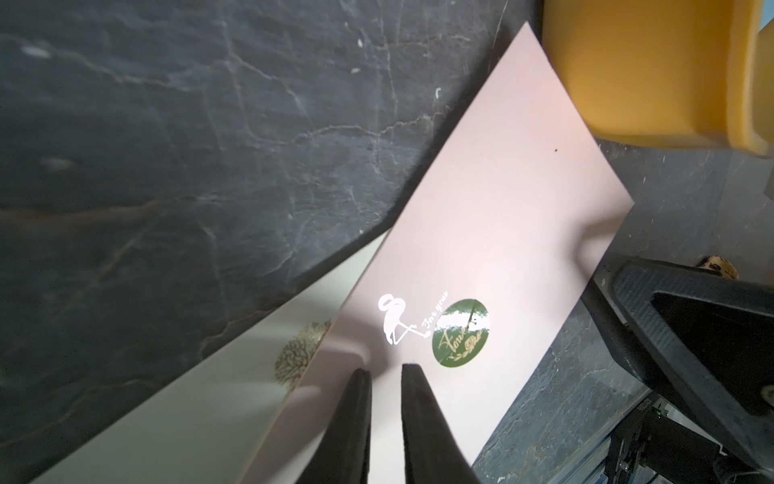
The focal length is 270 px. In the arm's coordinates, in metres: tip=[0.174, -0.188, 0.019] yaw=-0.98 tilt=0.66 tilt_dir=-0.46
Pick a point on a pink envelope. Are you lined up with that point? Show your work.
Pink envelope: at (494, 234)
Where the gripper would land if lowered straight down: (384, 382)
Offset right in the image ~ 0.054 m
Offset up in the image ~ 0.046 m
Image right, in the arm's axes = (cos(yaw), sin(yaw)) = (cos(-0.98), sin(-0.98)) = (0.557, -0.830)
Image up, in the arm's axes = (-sin(yaw), cos(yaw)) = (0.830, 0.557)
Move = offset right * image right + offset up * image up = 0.054 * (0.557, -0.830) + 0.046 * (0.830, 0.557) = (0.068, -0.019) m
Goal = tip + move = (0.174, -0.188) + (0.068, -0.019) = (0.242, -0.207) m
Distance to move = sqrt(0.068**2 + (-0.019)**2) = 0.071 m
Lined up (within 0.02 m)? 0.071 >= 0.02, so no
